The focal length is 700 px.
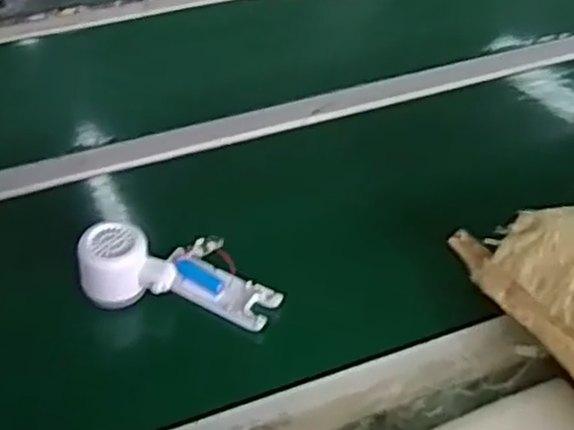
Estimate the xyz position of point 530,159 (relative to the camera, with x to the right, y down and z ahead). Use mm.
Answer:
(269, -69, 878)

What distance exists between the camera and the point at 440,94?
873 millimetres

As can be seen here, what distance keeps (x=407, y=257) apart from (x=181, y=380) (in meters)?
0.343

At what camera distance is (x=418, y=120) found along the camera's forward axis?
2.866 ft

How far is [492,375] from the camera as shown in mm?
594

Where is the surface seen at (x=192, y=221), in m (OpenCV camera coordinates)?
(-0.115, 0.008, 0.858)

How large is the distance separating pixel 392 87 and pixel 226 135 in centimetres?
21.3

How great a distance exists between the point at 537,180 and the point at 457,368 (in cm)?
36.0

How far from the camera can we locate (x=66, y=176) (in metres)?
0.737

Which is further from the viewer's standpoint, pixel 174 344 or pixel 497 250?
pixel 174 344

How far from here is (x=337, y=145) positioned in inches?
34.41

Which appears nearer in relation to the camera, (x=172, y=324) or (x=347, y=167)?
(x=172, y=324)

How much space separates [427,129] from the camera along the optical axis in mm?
878

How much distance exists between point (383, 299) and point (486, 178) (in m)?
0.185

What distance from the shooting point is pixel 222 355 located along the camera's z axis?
0.699 m

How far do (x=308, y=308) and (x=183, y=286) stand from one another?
0.300 metres

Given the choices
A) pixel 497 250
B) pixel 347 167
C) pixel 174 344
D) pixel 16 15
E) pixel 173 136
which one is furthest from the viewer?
pixel 16 15

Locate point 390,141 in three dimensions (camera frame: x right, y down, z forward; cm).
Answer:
(11.9, -9.1, 87.9)

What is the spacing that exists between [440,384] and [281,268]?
0.324 m

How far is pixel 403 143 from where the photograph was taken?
880mm

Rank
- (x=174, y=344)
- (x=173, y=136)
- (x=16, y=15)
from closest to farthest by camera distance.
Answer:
(x=174, y=344)
(x=173, y=136)
(x=16, y=15)

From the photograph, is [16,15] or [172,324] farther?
[16,15]

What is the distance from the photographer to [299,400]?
555 mm
